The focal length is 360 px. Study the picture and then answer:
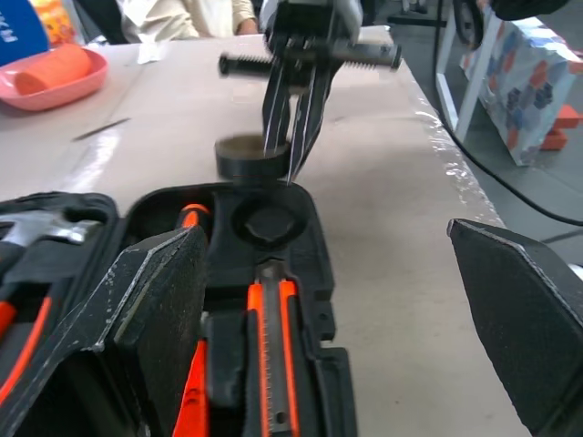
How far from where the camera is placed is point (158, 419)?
0.06m

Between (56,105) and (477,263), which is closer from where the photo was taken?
(477,263)

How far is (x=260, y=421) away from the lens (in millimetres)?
166

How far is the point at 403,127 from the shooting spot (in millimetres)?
373

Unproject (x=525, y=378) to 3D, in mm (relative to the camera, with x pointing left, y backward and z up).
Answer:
(-45, -68, -30)

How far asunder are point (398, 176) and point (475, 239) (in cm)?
23.7

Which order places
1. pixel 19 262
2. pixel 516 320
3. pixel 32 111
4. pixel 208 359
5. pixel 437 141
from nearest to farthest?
pixel 516 320 < pixel 208 359 < pixel 19 262 < pixel 437 141 < pixel 32 111

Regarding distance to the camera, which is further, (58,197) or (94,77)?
(94,77)

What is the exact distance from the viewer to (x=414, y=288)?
0.23 meters

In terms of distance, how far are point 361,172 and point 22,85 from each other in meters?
0.42

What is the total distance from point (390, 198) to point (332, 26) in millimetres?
138

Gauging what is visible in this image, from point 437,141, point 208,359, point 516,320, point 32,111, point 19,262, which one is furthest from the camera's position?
point 32,111

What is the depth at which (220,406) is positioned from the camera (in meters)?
0.17

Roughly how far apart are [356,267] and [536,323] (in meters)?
0.18

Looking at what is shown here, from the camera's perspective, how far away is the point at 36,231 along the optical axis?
0.827 ft

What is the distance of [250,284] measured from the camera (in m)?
0.22

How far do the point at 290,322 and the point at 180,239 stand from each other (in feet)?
0.43

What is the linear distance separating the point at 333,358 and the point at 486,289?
0.374 ft

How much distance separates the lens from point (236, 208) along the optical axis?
263 millimetres

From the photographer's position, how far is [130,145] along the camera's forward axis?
377 mm

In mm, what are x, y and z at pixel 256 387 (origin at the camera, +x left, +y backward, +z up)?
(17, -176, -83)

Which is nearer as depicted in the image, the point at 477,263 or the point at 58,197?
the point at 477,263

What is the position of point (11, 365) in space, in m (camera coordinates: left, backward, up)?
(0.148, -0.187, -0.077)
